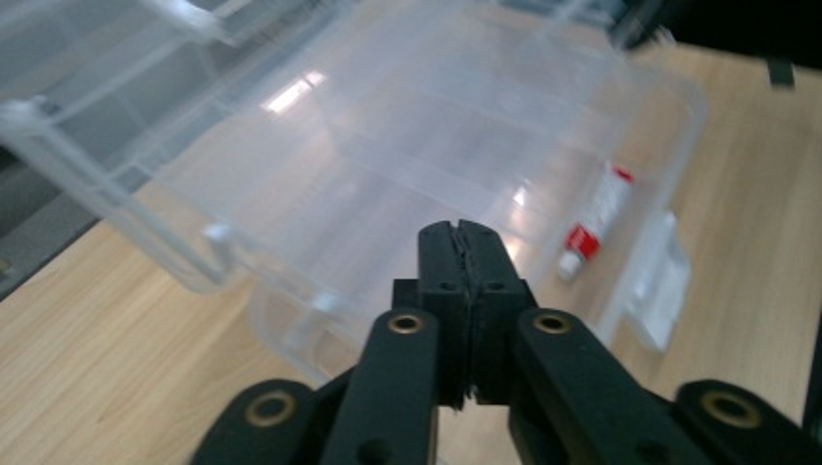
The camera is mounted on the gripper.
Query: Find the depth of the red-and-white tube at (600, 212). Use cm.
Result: 35.5 cm
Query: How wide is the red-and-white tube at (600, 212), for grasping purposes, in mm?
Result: 24 mm
